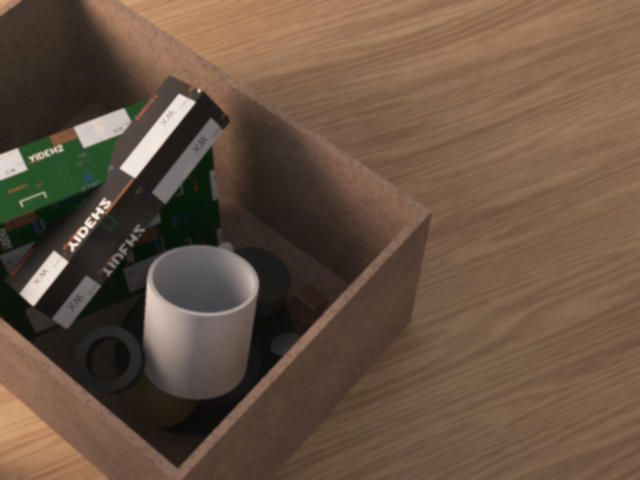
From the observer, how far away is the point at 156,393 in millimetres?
778

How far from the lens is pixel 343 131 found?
100.2cm

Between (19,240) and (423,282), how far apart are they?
13.55 inches

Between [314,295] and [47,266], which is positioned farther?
[314,295]

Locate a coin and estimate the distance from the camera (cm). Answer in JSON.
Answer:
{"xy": [284, 343], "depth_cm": 85.2}

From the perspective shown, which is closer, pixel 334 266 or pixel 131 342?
pixel 131 342

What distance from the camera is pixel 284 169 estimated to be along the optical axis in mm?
846

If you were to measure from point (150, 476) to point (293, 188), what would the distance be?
0.895ft

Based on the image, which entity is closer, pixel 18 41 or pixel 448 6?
pixel 18 41

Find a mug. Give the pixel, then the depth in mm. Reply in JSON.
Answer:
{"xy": [197, 339], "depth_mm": 729}

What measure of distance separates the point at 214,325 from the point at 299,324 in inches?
6.89

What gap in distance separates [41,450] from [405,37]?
21.00 inches

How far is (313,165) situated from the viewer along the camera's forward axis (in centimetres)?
80.9

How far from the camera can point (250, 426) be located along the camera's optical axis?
0.697 m

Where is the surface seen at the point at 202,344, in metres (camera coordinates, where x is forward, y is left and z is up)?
(0.732, 0.081, -0.072)

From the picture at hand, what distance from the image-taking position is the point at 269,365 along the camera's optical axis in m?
0.860

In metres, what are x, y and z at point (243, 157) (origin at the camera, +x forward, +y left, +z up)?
(0.881, 0.064, 0.069)

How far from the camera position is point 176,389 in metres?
0.760

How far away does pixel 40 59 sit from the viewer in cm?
91.3
